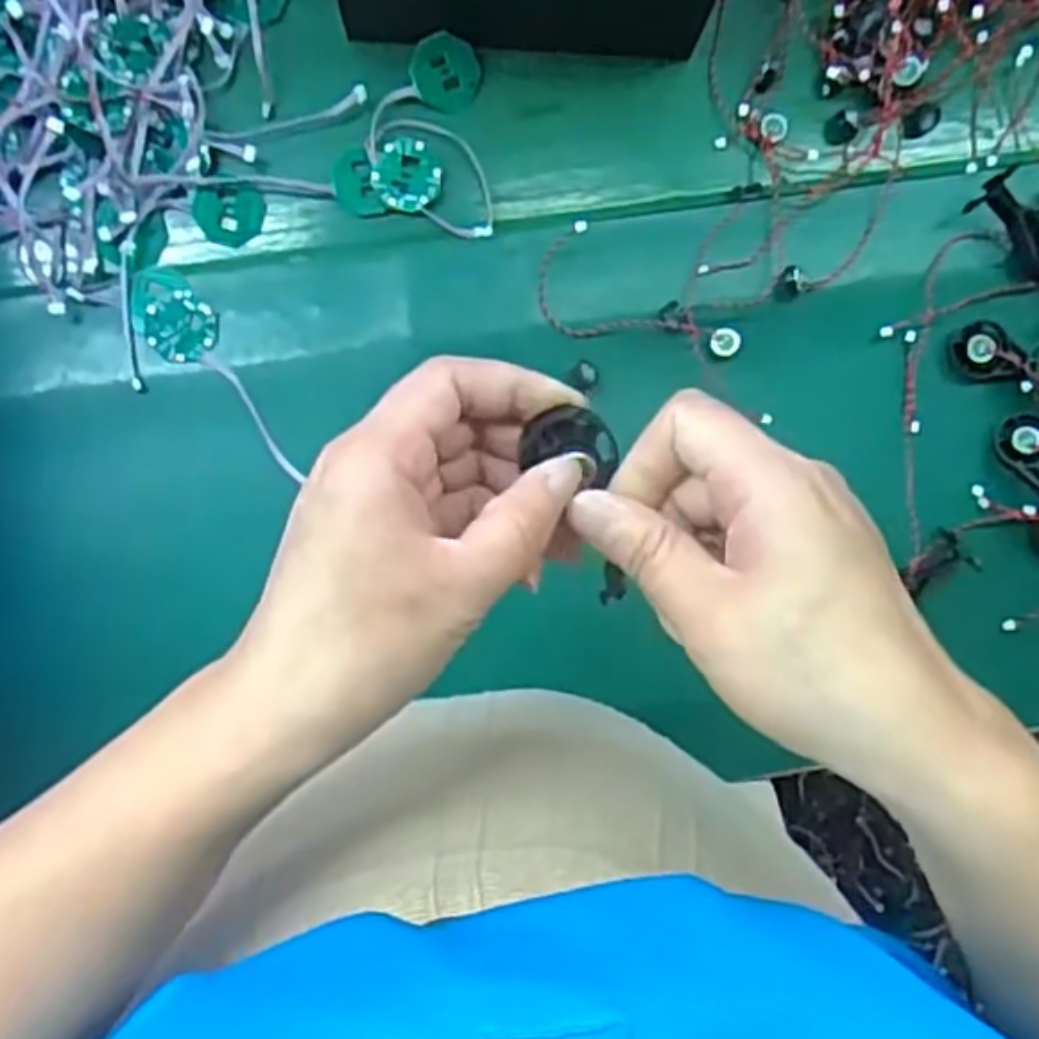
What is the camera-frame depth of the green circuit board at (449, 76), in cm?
53.0
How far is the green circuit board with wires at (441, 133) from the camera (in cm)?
53.2
